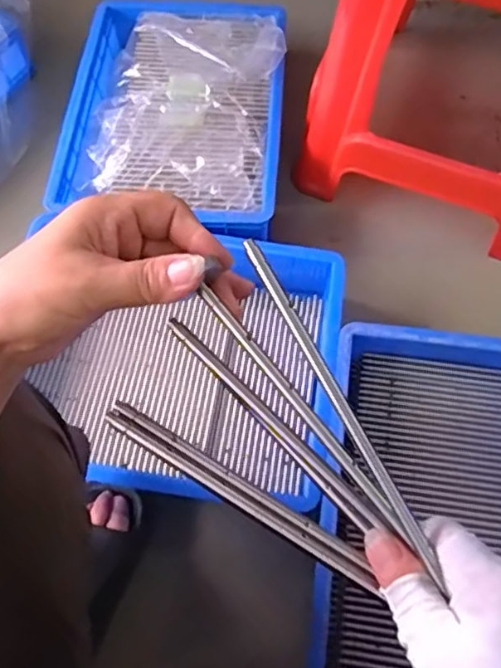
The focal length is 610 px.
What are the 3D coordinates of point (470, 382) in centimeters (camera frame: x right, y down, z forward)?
(26.3, 5.5, 73.2)

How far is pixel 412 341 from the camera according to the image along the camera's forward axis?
0.708m

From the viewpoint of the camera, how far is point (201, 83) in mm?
840

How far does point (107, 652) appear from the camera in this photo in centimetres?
71.7

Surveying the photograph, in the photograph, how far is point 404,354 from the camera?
72.7 cm

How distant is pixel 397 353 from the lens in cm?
72.9

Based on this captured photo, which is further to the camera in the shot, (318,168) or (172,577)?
(318,168)

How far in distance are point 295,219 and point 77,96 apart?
361 mm

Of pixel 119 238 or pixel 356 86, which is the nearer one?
pixel 119 238

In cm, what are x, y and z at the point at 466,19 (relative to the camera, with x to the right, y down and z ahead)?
(38.0, -55.1, 98.4)

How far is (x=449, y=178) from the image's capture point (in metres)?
0.742

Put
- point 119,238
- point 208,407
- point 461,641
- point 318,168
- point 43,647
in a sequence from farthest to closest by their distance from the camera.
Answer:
point 318,168
point 208,407
point 43,647
point 119,238
point 461,641

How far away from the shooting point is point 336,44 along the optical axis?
0.676 meters

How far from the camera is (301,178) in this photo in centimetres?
88.8

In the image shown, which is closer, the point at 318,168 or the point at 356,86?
the point at 356,86

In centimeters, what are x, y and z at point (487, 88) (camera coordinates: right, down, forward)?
(39.2, -40.5, 94.2)

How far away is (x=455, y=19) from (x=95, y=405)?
0.863m

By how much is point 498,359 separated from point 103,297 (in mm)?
562

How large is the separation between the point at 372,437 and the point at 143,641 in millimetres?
334

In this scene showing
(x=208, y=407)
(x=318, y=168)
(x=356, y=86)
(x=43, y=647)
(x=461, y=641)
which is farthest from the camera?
(x=318, y=168)

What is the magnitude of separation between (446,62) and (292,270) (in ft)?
1.595

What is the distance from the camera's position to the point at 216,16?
2.927 feet

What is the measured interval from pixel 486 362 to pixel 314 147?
1.188ft
